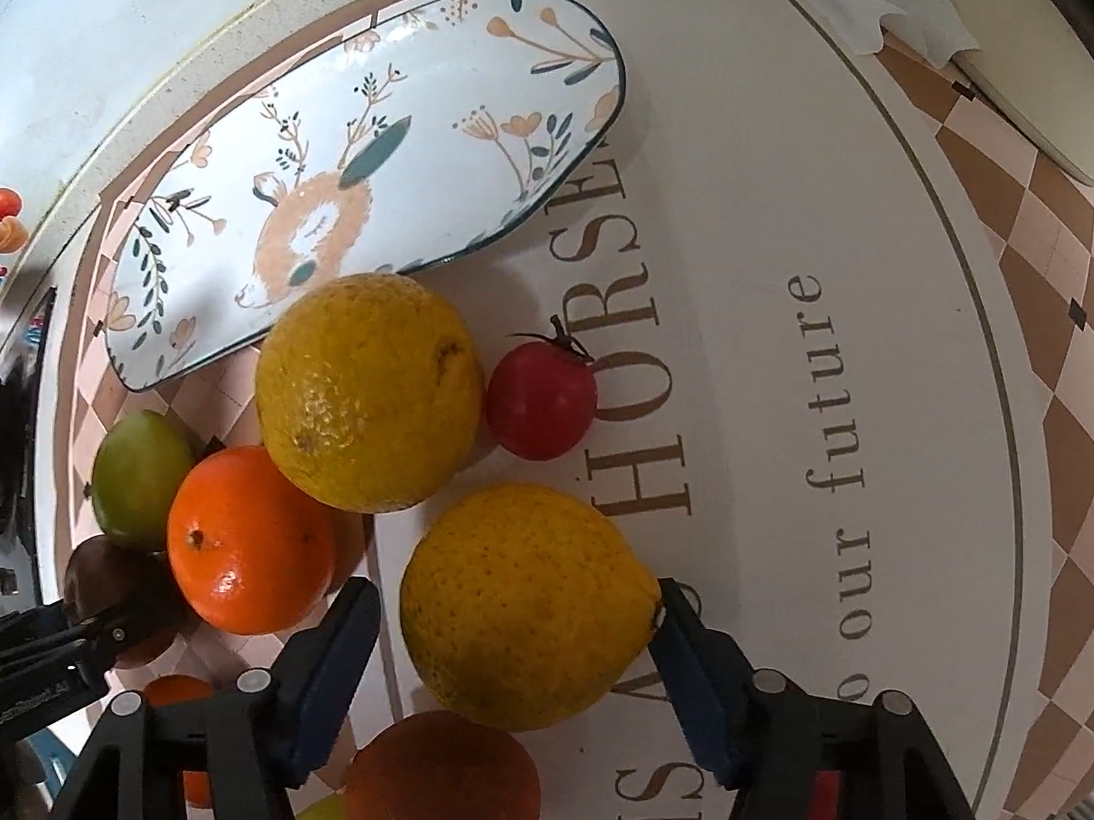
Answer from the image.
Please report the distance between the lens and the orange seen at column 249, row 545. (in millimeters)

118 millimeters.

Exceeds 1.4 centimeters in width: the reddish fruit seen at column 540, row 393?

Yes.

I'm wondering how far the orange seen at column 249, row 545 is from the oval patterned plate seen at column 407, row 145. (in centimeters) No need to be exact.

16 centimeters.

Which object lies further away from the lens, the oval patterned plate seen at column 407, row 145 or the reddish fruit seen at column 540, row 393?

The oval patterned plate.

